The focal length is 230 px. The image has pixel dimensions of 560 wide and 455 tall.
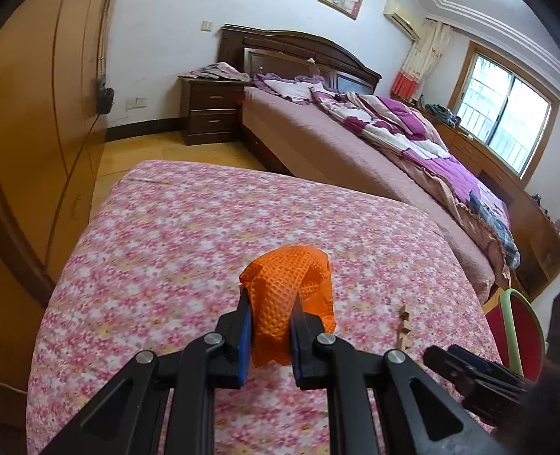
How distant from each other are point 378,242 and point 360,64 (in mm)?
2783

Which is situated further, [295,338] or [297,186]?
[297,186]

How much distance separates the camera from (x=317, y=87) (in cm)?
174.2

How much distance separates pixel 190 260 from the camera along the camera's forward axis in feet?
0.672

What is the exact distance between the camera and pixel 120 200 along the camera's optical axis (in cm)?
23.6

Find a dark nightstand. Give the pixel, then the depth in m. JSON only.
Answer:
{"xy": [211, 109], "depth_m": 1.448}

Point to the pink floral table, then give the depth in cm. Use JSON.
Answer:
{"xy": [201, 243], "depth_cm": 22.3}

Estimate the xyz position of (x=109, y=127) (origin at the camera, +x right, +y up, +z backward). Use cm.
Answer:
(-136.0, 82.5, -132.7)

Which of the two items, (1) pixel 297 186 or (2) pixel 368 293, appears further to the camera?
(1) pixel 297 186

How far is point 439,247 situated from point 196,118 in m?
1.632

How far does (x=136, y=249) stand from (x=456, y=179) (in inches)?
57.67

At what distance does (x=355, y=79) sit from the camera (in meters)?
2.201

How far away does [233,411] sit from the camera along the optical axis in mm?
118

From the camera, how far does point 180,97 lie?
1.527m

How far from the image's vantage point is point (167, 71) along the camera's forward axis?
130.9cm

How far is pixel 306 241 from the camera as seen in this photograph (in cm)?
26.3

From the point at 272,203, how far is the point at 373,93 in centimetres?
314.1

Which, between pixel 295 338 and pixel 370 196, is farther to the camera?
pixel 370 196

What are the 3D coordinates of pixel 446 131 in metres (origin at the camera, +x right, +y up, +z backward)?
(2.199, 1.287, -2.222)
